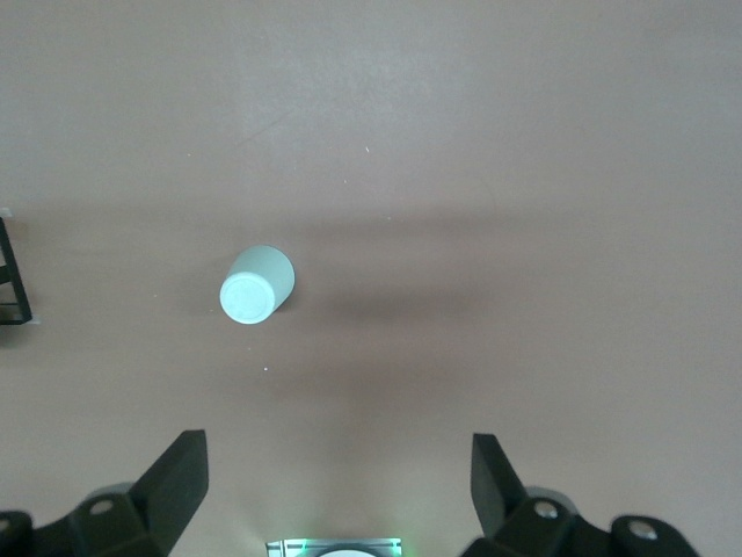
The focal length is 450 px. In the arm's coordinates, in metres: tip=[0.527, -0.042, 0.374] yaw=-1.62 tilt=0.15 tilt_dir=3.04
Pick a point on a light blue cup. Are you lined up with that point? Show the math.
Light blue cup: at (259, 284)
Going straight down, the gripper lands at: (363, 246)
Gap right in the picture ≈ -0.103 m
Gap up in the picture ≈ -0.020 m
Picture right, in the arm's axes = (cos(yaw), sin(yaw)) = (cos(-1.62), sin(-1.62)) = (-0.049, -0.999)
Picture up, in the arm's axes = (-sin(yaw), cos(yaw)) = (0.999, -0.049)
Move = gap right × picture right + gap up × picture up = -0.103 × (-0.049, -0.999) + (-0.020) × (0.999, -0.049) = (-0.015, 0.104) m
Target = tip + move = (0.527, -0.042) + (-0.015, 0.104) = (0.512, 0.062) m
Distance to move = √((-0.015)² + 0.104²) = 0.105 m
Lined up (within 0.02 m)? 0.105 ≥ 0.02, so no
